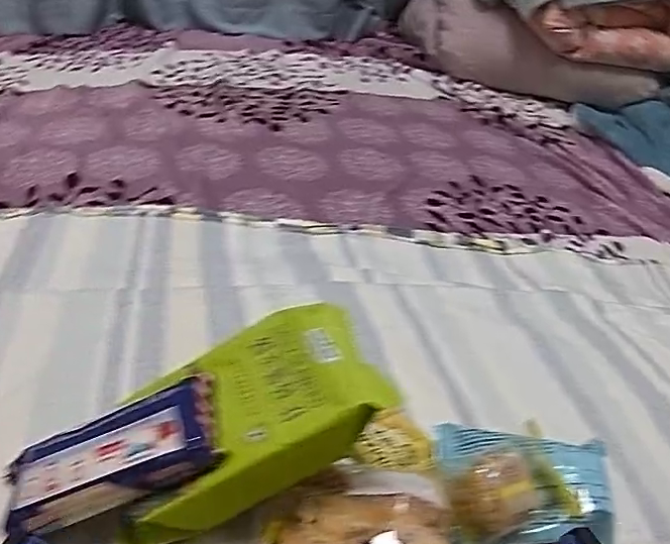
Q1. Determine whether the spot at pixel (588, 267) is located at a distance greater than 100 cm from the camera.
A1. No.

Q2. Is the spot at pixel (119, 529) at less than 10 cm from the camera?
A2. No.

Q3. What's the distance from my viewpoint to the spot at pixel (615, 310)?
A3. 56.6 cm.

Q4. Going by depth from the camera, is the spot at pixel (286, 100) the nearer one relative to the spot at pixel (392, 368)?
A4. No.

